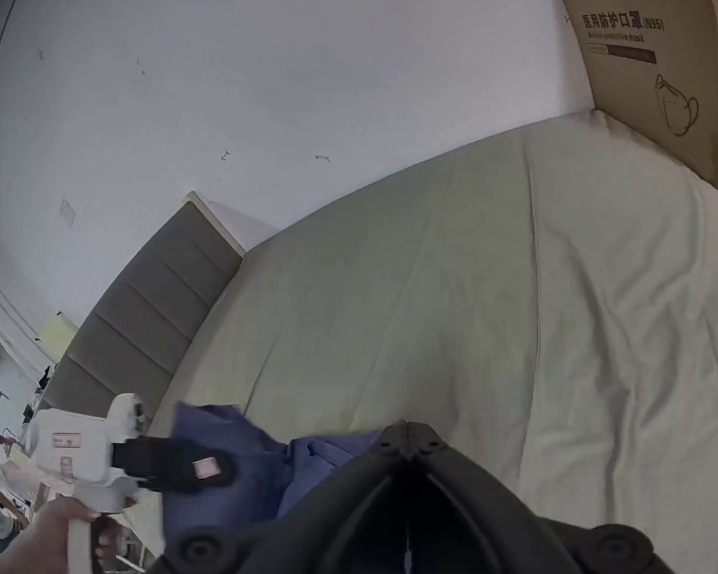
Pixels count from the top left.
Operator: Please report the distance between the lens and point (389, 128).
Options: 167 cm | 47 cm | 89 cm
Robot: 89 cm
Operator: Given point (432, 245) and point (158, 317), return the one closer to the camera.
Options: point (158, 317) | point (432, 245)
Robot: point (432, 245)
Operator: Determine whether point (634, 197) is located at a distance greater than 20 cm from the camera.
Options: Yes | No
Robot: Yes
